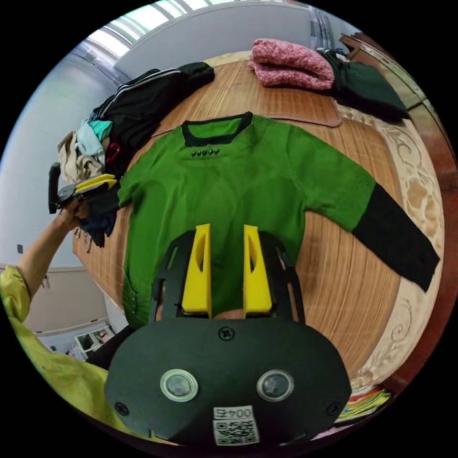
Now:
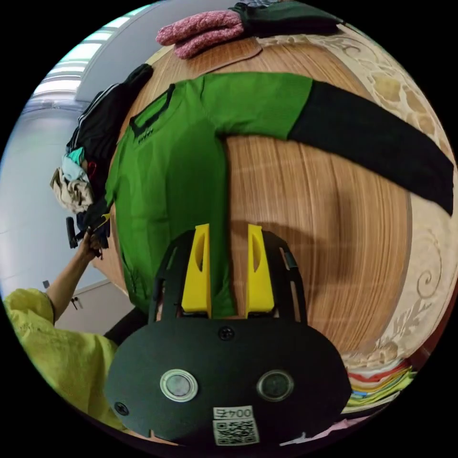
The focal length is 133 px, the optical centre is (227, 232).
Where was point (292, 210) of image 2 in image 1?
[337, 283]
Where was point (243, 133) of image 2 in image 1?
[320, 213]
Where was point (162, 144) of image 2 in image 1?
[231, 177]
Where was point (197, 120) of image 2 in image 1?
[280, 174]
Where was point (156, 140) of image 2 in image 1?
[224, 167]
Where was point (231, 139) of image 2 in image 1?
[309, 212]
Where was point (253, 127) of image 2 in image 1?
[330, 213]
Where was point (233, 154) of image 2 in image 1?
[308, 227]
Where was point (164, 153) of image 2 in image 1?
[232, 189]
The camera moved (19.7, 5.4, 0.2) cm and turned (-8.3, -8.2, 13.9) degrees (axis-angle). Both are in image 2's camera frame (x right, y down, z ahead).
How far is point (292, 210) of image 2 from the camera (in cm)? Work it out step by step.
Same point in image 1: (337, 283)
Lens distortion: too large to triangulate
Depth ≈ 20.1 cm
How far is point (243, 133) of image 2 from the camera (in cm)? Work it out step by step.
Same point in image 1: (320, 213)
Lens distortion: too large to triangulate
Depth ≈ 20.8 cm
